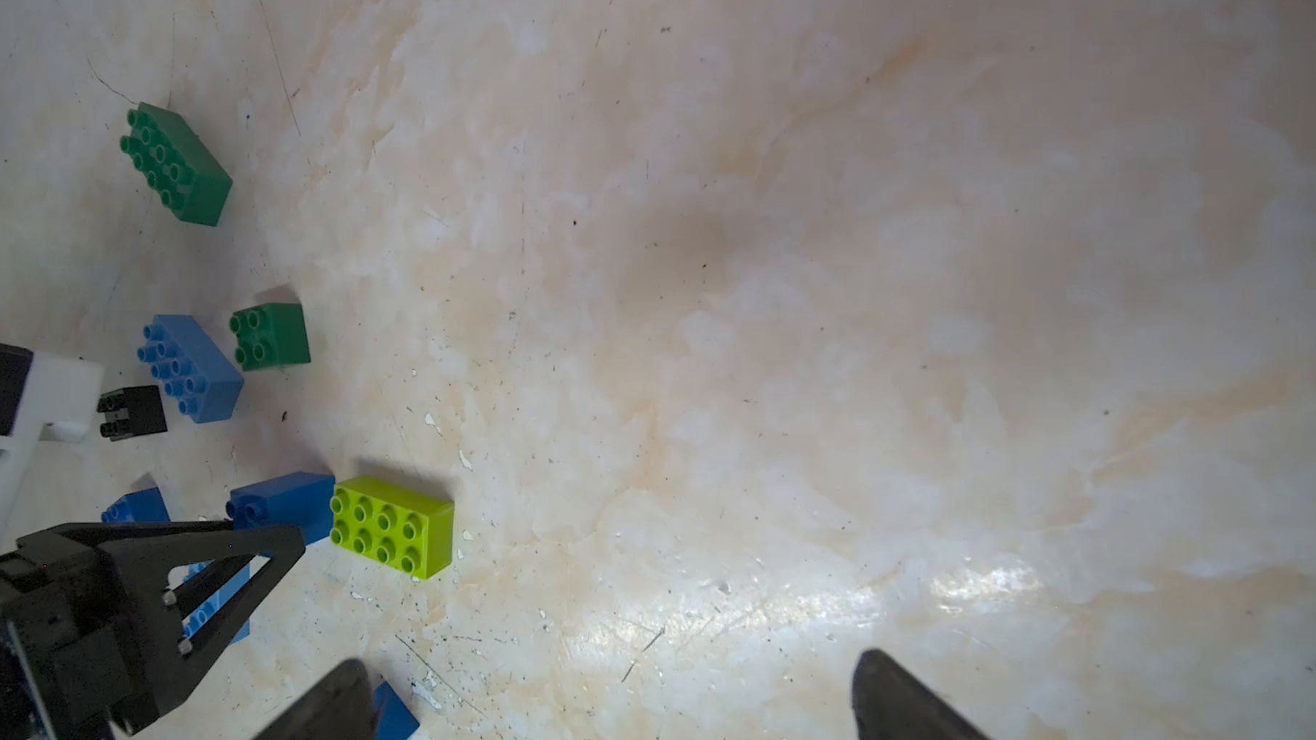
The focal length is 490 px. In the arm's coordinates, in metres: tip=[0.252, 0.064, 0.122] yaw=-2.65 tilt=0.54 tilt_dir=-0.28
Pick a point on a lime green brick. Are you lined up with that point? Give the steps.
Lime green brick: at (392, 524)
Going straight down, the gripper lands at: (723, 516)
Gap right in the image ≈ -0.158 m
Gap up in the image ≈ -0.019 m
Image right, in the arm's axes = (cos(yaw), sin(yaw)) = (cos(-2.65), sin(-2.65)) = (-0.882, -0.472)
Image up, in the arm's axes = (-sin(yaw), cos(yaw)) = (0.472, -0.882)
Move = gap right × image right + gap up × image up = -0.158 × (-0.882, -0.472) + (-0.019) × (0.472, -0.882) = (0.130, 0.091) m
Target = tip + move = (0.252, 0.064) + (0.130, 0.091) = (0.382, 0.155) m
Length of the move = √(0.130² + 0.091²) = 0.159 m
Lined up (within 0.02 m)? 0.159 ≥ 0.02, so no
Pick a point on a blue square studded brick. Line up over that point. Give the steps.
Blue square studded brick: at (194, 374)
Going straight down, the gripper lands at: (723, 516)
Gap right in the image ≈ -0.316 m
Gap up in the image ≈ 0.047 m
Image right, in the arm's axes = (cos(yaw), sin(yaw)) = (cos(-2.65), sin(-2.65)) = (-0.882, -0.472)
Image up, in the arm's axes = (-sin(yaw), cos(yaw)) = (0.472, -0.882)
Move = gap right × image right + gap up × image up = -0.316 × (-0.882, -0.472) + 0.047 × (0.472, -0.882) = (0.301, 0.108) m
Target = tip + move = (0.252, 0.064) + (0.301, 0.108) = (0.553, 0.172) m
Length of the move = √(0.301² + 0.108²) = 0.320 m
Lined up before moving (within 0.02 m)? 0.320 ≥ 0.02, so no
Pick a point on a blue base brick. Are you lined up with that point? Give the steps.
Blue base brick: at (291, 500)
Going straight down, the gripper lands at: (723, 516)
Gap right in the image ≈ -0.224 m
Gap up in the image ≈ -0.014 m (as if seen from straight overhead; perspective puts the point's pixel above the landing spot)
Image right, in the arm's axes = (cos(yaw), sin(yaw)) = (cos(-2.65), sin(-2.65)) = (-0.882, -0.472)
Image up, in the arm's axes = (-sin(yaw), cos(yaw)) = (0.472, -0.882)
Move = gap right × image right + gap up × image up = -0.224 × (-0.882, -0.472) + (-0.014) × (0.472, -0.882) = (0.191, 0.118) m
Target = tip + move = (0.252, 0.064) + (0.191, 0.118) = (0.443, 0.182) m
Length of the move = √(0.191² + 0.118²) = 0.225 m
Lined up (within 0.02 m)? 0.225 ≥ 0.02, so no
